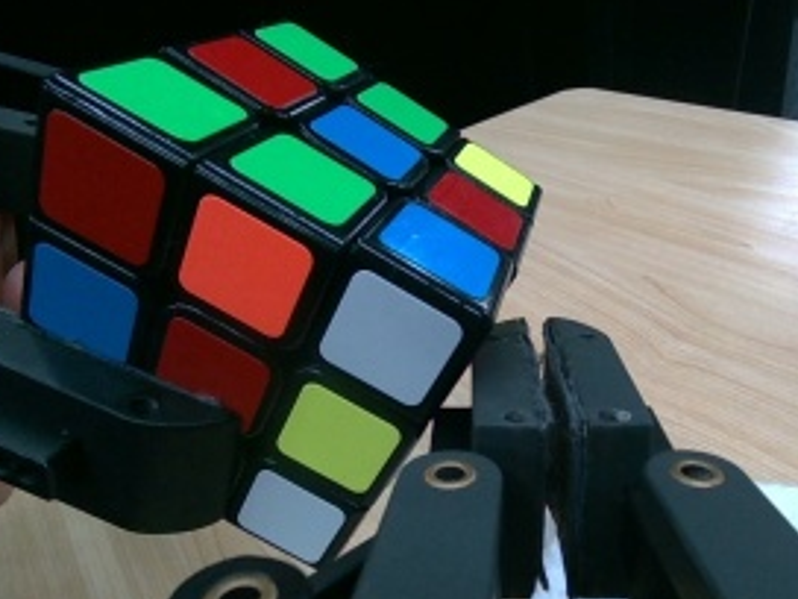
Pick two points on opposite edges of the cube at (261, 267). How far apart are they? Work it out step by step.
Physical size ~ 6.5 cm
Edges: (39, 116), (444, 392)
Size in the image = sqrt((444 - 39)**2 + (392 - 116)**2) = 490 px
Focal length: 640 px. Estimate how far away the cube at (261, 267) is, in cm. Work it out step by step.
Depth = focal length * physical size / size in the image = 640 * 6.5 / 490 = 8.5 cm
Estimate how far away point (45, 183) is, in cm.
8.5
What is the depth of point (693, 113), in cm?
51.9
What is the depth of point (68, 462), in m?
0.082
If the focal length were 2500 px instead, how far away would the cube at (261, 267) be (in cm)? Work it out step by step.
Depth = focal length * physical size / size in the image = 2500 * 6.5 / 490 = 33.2 cm
